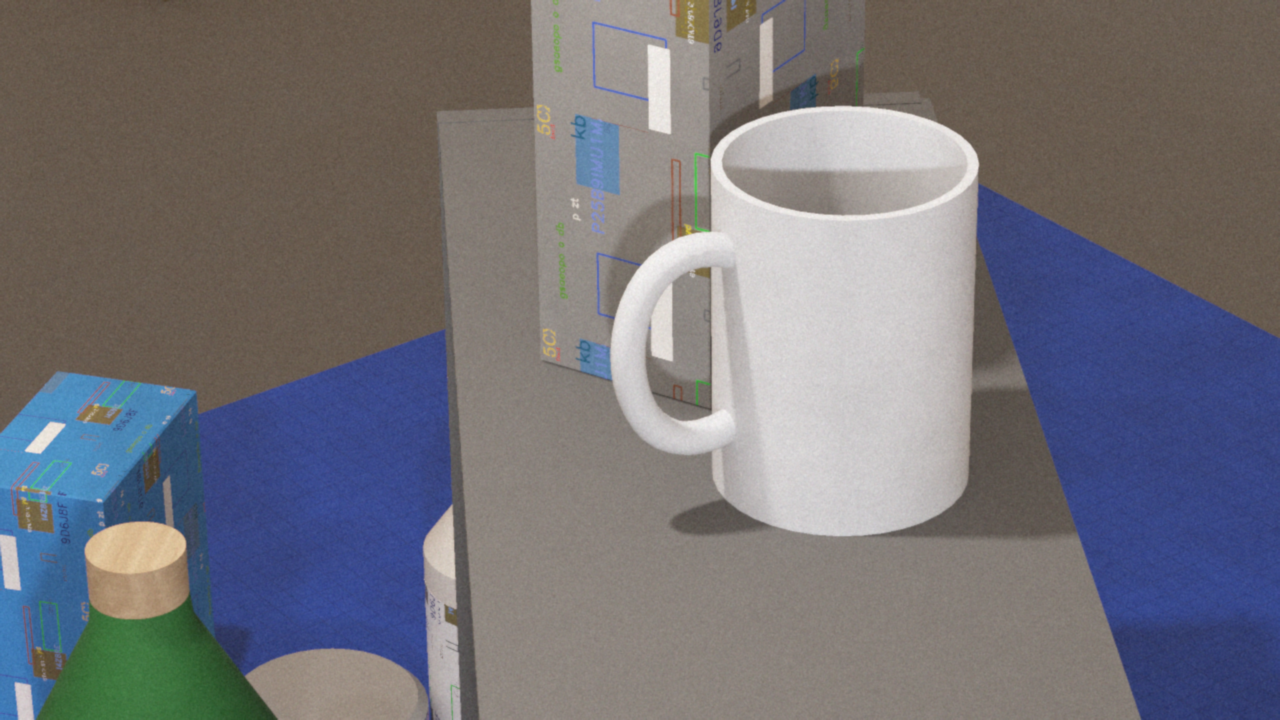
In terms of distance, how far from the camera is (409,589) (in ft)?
5.693

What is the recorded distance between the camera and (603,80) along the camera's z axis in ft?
3.845

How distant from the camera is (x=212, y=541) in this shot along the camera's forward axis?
177.4cm

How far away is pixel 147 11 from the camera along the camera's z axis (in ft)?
13.678

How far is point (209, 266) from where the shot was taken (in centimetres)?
363.1

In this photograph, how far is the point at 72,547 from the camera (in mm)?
1497

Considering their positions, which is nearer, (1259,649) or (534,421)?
(534,421)

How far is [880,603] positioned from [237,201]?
2.699 meters

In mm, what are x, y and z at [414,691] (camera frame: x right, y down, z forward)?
(-93, 136, 1597)

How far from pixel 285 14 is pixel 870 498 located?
3087mm

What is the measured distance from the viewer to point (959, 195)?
1101mm

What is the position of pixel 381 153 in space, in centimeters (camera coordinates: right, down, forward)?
(-25.5, -20.4, 384.6)

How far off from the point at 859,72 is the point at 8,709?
1.646ft

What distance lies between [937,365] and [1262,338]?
0.846 m

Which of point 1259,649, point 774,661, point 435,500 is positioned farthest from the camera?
point 435,500

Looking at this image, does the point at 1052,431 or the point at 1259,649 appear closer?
the point at 1259,649

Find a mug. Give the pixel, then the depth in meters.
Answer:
(826, 321), 1.103 meters

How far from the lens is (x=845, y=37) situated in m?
1.219
